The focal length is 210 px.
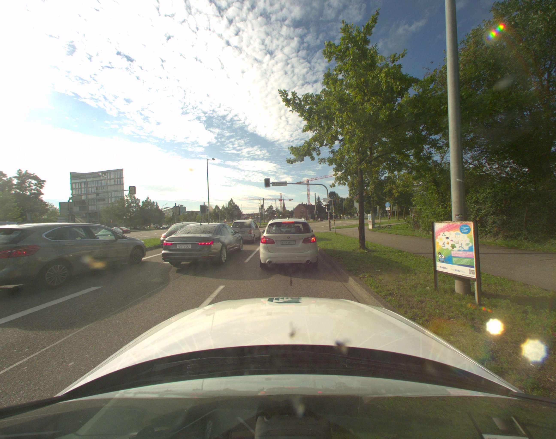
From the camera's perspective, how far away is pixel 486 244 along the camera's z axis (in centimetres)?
781

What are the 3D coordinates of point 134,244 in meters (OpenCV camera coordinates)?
(-5.30, 0.94, 7.45)

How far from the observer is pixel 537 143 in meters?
6.87

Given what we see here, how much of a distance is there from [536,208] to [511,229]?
1.47 meters

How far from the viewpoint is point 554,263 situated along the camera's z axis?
4858mm

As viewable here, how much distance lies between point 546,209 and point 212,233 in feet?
35.3

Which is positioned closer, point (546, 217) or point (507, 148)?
point (546, 217)

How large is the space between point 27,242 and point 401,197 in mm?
42656

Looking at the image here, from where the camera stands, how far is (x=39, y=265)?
4585 mm

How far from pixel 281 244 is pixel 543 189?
354 inches

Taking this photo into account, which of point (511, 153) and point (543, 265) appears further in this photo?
point (511, 153)

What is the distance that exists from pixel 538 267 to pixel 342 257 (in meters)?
4.36

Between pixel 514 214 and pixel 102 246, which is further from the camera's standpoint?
pixel 514 214

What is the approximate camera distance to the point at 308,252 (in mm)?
5887

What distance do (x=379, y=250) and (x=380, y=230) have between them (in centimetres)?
1013

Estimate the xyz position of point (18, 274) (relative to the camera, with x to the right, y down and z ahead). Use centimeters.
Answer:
(-551, 117, 435)

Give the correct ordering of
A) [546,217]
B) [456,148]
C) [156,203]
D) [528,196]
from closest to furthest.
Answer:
1. [456,148]
2. [546,217]
3. [528,196]
4. [156,203]

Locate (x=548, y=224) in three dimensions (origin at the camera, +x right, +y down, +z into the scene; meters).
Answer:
(8.26, 0.18, 6.45)

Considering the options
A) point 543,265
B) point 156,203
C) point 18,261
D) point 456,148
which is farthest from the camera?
point 156,203

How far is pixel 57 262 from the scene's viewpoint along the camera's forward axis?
503 centimetres

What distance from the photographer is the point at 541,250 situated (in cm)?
616

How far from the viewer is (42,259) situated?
468 centimetres

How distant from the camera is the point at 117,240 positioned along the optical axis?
22.2ft
